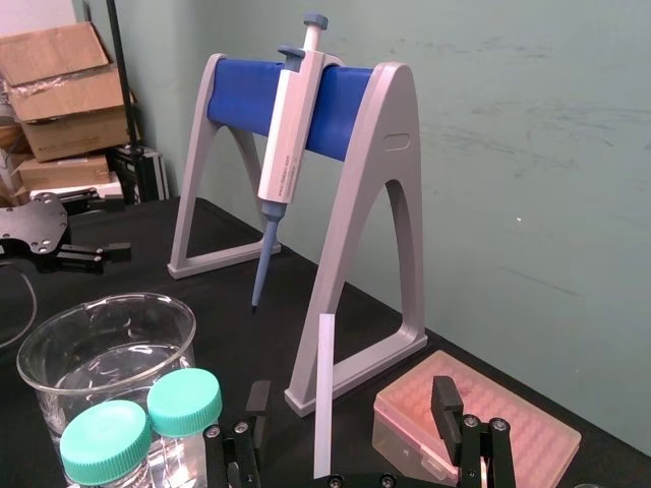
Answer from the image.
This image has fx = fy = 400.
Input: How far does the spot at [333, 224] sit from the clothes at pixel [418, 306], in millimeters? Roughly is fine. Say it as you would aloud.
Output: not in this picture
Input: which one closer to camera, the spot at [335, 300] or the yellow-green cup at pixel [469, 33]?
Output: not in frame
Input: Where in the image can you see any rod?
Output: [323, 398]
